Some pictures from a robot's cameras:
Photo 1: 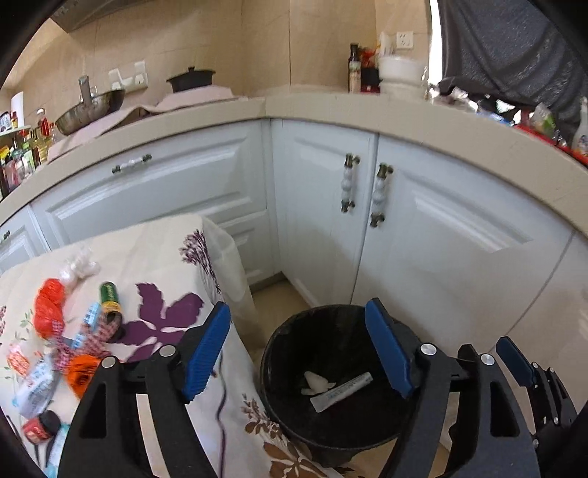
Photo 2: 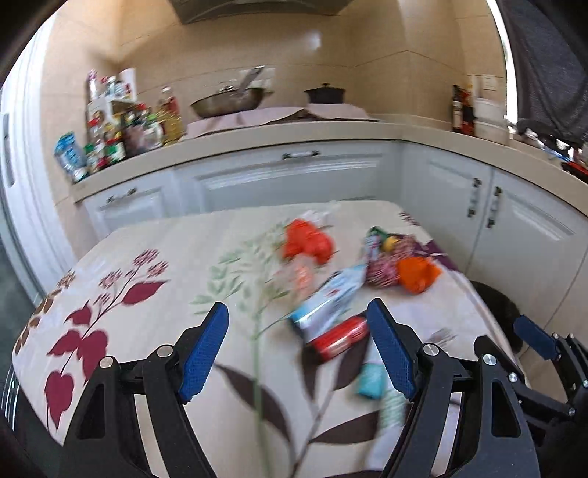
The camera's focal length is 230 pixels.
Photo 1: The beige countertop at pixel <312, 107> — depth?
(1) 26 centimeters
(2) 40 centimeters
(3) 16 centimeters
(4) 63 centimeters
2

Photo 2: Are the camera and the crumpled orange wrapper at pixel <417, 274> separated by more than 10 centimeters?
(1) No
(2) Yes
2

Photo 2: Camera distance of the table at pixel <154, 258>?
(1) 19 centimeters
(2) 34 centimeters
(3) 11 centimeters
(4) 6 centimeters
2

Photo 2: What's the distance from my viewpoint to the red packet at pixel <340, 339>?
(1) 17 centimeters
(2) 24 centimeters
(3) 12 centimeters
1

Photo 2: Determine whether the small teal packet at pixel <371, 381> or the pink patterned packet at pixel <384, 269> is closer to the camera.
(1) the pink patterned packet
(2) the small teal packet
2

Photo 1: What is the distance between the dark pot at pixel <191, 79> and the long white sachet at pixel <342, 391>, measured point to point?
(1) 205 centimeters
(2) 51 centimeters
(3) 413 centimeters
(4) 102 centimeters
4

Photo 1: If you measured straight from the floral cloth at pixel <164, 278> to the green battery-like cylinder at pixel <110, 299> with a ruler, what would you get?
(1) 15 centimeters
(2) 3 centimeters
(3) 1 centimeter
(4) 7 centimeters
4

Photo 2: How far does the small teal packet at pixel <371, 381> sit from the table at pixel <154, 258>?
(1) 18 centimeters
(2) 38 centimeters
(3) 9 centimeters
2

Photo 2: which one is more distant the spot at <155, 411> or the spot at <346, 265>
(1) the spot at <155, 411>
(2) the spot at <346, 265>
2

